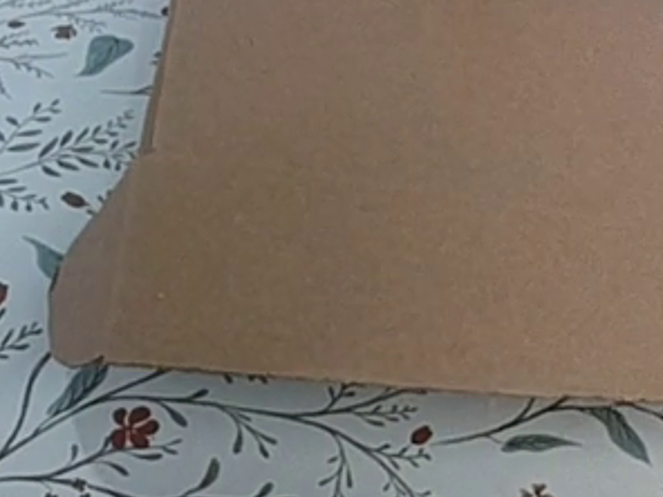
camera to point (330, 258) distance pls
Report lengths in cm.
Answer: about 19.0 centimetres
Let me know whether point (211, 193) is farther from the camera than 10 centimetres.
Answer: yes
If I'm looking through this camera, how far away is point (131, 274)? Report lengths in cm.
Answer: about 17.3 centimetres
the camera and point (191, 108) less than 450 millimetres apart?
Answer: yes
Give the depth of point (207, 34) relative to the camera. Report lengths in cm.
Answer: about 24.4 centimetres
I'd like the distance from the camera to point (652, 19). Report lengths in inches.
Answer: about 13.0 inches
